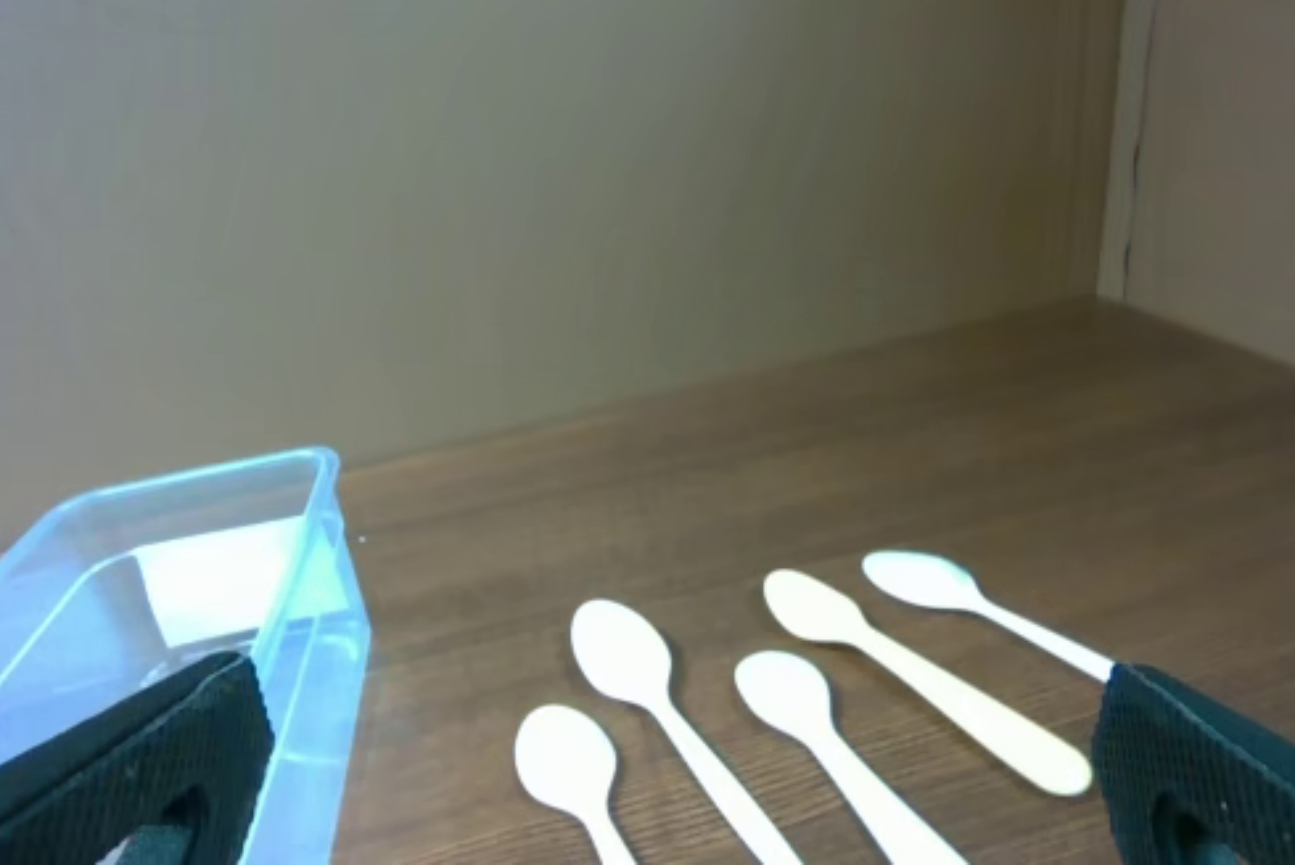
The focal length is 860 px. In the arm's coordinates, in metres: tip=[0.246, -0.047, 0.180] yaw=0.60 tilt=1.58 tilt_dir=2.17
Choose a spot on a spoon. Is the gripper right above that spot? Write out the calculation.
Spoon: pixel (820, 615)
Going straight down, the gripper lands: below the picture
Offset right in the picture ~ 0.040 m
Offset up in the picture ~ 0.248 m
Picture right, in the arm's axes = (cos(yaw), sin(yaw)) = (cos(0.60), sin(0.60)) = (0.825, 0.565)
Picture up, in the arm's axes = (-sin(yaw), cos(yaw)) = (-0.565, 0.825)
Move = offset right * picture right + offset up * picture up = 0.040 * (0.825, 0.565) + 0.248 * (-0.565, 0.825) = (-0.107, 0.227) m
Target = tip + move = (0.246, -0.047) + (-0.107, 0.227) = (0.139, 0.180) m
Distance to move = sqrt((-0.107)**2 + 0.227**2) = 0.251 m
Lined up (within 0.02 m)? 0.251 >= 0.02, so no
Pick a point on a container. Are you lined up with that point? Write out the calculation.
Container: pixel (186, 564)
Going straight down, the gripper lands: below the picture
Offset right in the picture ~ -0.257 m
Offset up in the picture ~ 0.264 m
Picture right, in the arm's axes = (cos(yaw), sin(yaw)) = (cos(0.60), sin(0.60)) = (0.825, 0.565)
Picture up, in the arm's axes = (-sin(yaw), cos(yaw)) = (-0.565, 0.825)
Move = offset right * picture right + offset up * picture up = -0.257 * (0.825, 0.565) + 0.264 * (-0.565, 0.825) = (-0.361, 0.073) m
Target = tip + move = (0.246, -0.047) + (-0.361, 0.073) = (-0.115, 0.026) m
Distance to move = sqrt((-0.361)**2 + 0.073**2) = 0.368 m
Lined up (within 0.02 m)? 0.368 >= 0.02, so no
